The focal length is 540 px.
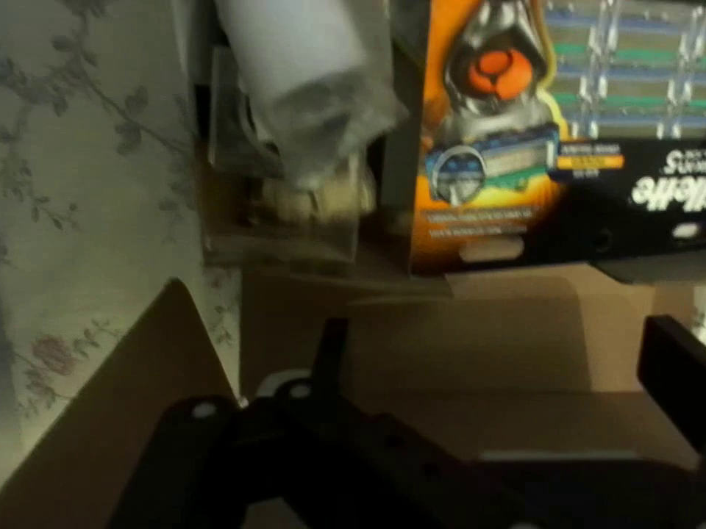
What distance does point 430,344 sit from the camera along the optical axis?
28.8 centimetres

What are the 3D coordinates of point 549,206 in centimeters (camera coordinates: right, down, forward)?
(8.8, -2.6, 23.4)

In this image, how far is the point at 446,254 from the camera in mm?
232

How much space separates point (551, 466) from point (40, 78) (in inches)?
11.16

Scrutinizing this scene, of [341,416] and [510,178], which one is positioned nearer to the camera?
[341,416]

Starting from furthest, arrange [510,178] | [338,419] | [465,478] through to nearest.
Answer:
[510,178] > [338,419] > [465,478]

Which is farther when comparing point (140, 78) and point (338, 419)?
point (140, 78)

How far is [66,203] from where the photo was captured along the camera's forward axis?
0.939 feet

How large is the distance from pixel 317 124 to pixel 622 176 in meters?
0.152

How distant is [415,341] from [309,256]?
0.318 ft

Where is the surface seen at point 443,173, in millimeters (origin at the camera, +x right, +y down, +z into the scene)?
(36, -37, 215)

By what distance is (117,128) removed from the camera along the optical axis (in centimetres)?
27.9

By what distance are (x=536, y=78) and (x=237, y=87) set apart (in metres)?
0.114

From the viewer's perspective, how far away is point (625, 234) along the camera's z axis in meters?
0.250

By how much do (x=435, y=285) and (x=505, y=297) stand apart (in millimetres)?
72

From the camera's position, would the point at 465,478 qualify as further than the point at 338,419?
No

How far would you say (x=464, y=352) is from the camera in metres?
0.291

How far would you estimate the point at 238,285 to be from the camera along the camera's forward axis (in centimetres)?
30.5

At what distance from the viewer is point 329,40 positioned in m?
0.154

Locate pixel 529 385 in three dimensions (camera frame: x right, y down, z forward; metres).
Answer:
(0.100, 0.069, 0.297)

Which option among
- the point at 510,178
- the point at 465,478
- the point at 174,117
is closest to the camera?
the point at 465,478

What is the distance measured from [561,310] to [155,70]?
0.241 m

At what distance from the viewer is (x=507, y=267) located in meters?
0.242
